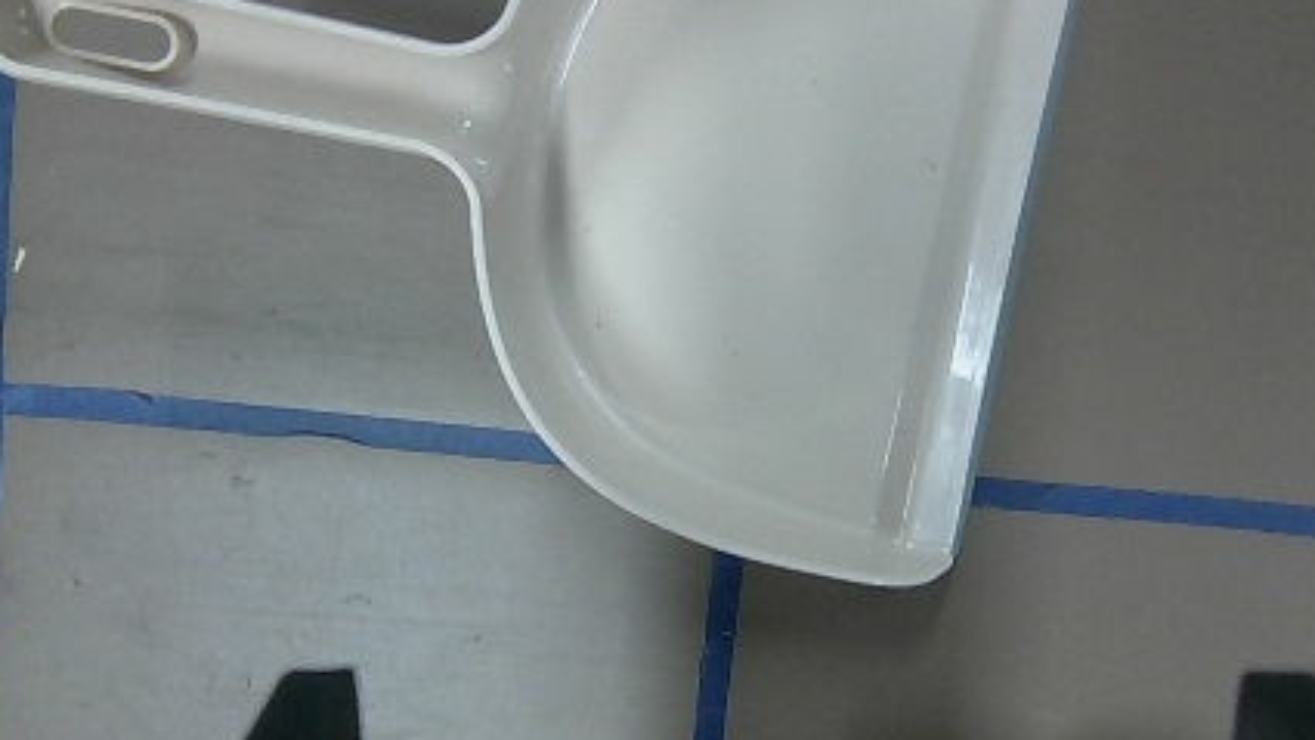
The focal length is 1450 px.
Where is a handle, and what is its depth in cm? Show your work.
Position in the image: (54, 23)
Edges: (220, 116), (245, 1)
Apparent size = √((245 − 220)² + (116 − 1)²) = 118 px
True size ≈ 3.0 cm
Distance from the camera = focal length × true size ÷ apparent size = 1450 × 3.0 ÷ 118 = 36.9 cm
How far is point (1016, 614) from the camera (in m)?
0.470
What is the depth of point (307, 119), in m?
0.378
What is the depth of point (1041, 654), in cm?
47.2
